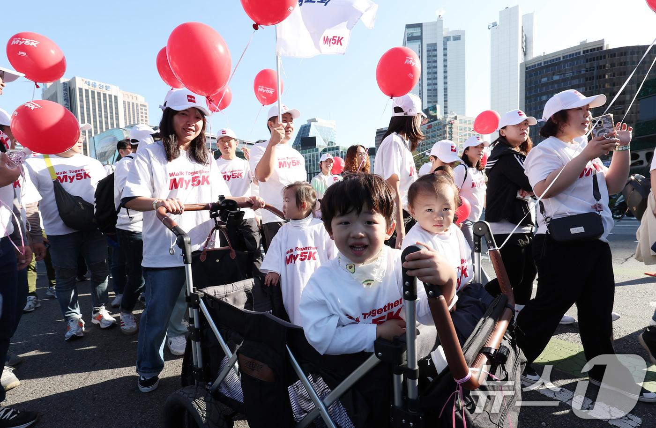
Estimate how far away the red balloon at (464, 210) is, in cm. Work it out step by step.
Edge pixels: (466, 198), (459, 225)
Physical size ≈ 22.9 cm
Size in pixels = sqrt((466 - 459)^2 + (225 - 198)^2) = 28 px
Focal length ≈ 360 px
Distance = focal length * physical size / size in pixels = 360 * 22.9 / 28 = 294.4 cm
